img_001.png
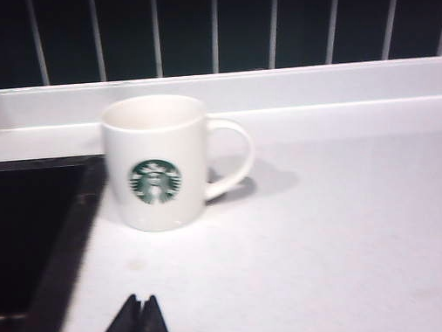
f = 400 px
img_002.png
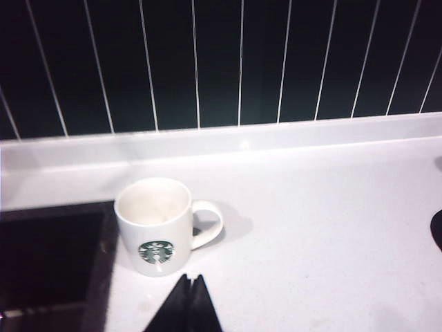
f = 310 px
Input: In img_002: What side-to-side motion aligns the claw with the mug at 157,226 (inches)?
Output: Maybe 2.6 inches to the left.
